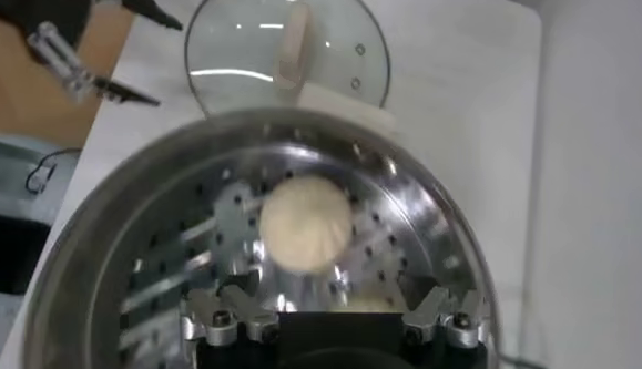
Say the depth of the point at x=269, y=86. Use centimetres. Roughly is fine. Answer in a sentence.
The point at x=269, y=86 appears at a camera distance of 50 centimetres.
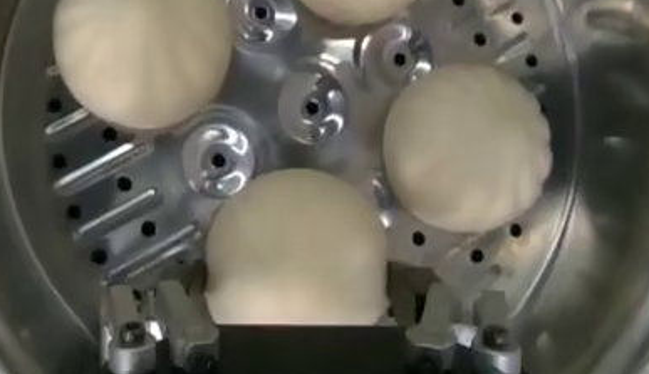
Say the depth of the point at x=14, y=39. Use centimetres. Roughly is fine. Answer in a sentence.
The point at x=14, y=39 appears at a camera distance of 21 centimetres.
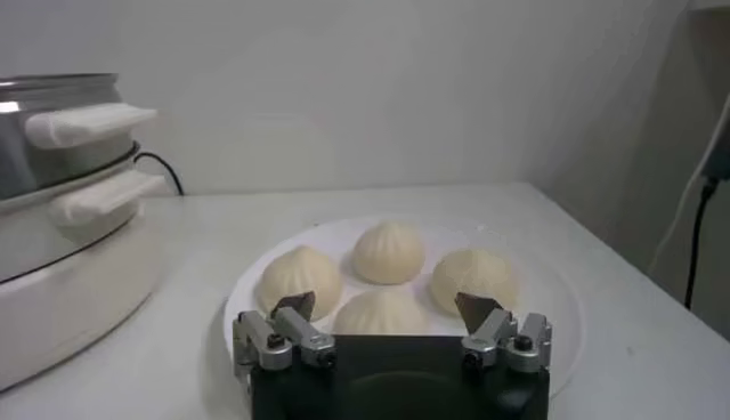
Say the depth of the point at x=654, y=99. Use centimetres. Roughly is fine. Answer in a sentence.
The point at x=654, y=99 appears at a camera distance of 66 centimetres.
